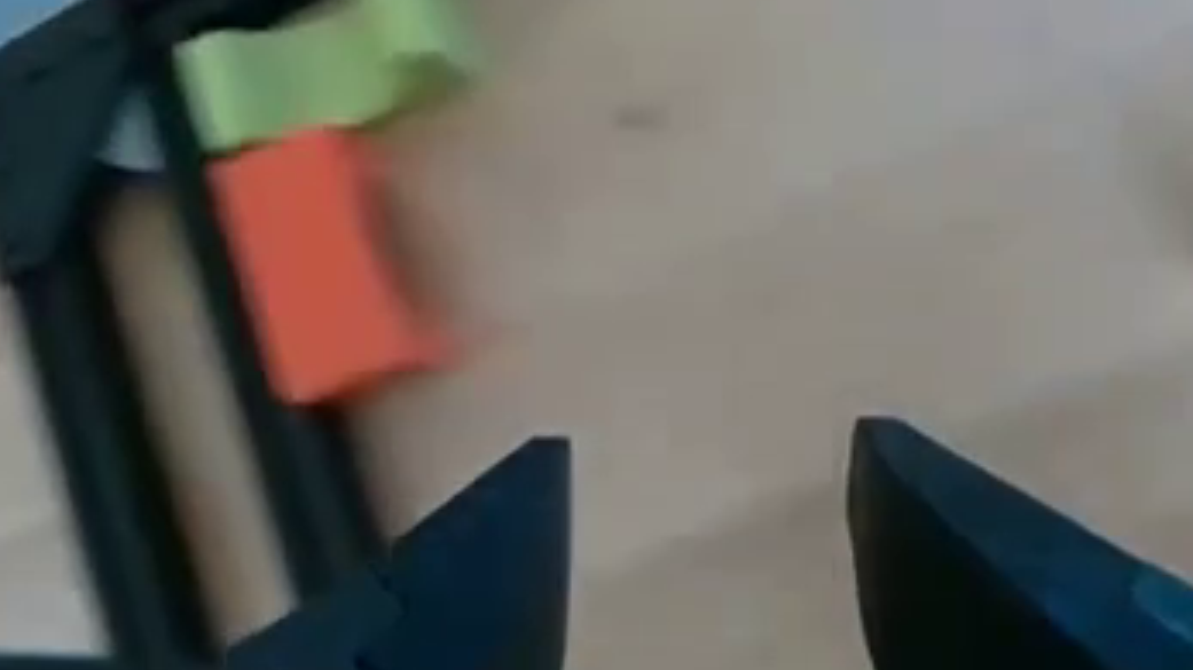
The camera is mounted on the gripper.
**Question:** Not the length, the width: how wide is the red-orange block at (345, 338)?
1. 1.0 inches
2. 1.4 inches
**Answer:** 2. 1.4 inches

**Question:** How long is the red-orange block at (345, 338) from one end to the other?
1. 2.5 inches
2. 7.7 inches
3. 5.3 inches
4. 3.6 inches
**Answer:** 1. 2.5 inches

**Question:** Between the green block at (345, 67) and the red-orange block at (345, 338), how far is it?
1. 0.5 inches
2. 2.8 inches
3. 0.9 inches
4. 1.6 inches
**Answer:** 2. 2.8 inches

